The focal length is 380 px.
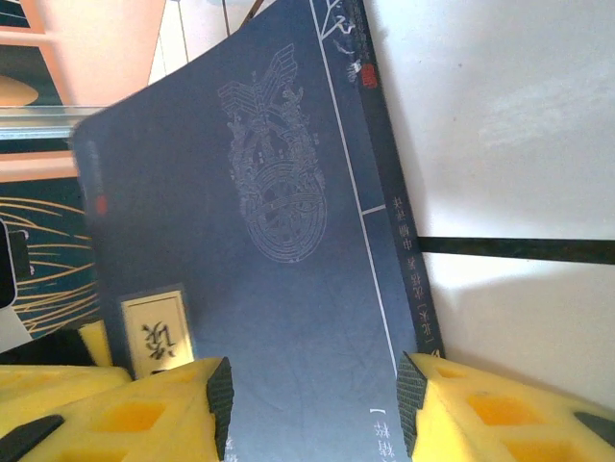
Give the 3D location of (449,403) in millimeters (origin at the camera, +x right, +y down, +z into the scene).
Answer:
(25, 29, 65)

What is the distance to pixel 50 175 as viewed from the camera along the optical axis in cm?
63.4

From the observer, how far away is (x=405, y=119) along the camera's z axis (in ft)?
0.309

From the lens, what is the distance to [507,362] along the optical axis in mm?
80

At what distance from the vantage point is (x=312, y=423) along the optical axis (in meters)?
0.122

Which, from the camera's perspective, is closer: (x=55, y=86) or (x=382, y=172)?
(x=382, y=172)

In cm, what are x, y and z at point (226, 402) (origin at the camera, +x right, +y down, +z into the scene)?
(-1.9, 3.9, 8.9)

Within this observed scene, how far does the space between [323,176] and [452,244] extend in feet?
0.140

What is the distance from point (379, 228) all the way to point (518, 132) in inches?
1.62

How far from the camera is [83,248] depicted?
0.654 m

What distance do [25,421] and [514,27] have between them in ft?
0.487

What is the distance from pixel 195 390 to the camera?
0.234 ft

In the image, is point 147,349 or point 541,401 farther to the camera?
point 147,349

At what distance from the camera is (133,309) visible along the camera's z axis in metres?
0.163

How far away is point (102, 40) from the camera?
40.8 cm

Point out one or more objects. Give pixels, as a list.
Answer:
- navy cover [259, 222]

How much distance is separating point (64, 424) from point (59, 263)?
693 mm

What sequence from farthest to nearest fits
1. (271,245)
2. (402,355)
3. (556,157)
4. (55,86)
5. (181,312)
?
(55,86), (181,312), (271,245), (402,355), (556,157)
